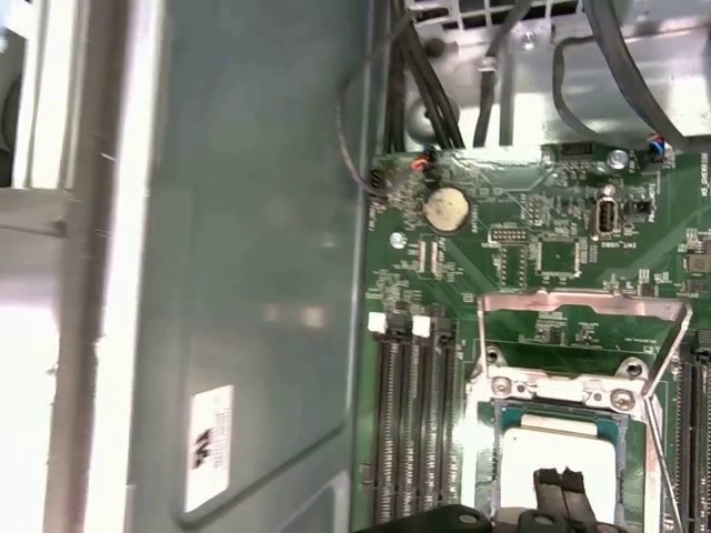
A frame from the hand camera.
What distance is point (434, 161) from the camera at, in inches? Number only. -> 7.1
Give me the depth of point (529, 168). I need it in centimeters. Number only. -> 17.0
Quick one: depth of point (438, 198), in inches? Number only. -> 7.0
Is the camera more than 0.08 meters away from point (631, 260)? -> yes
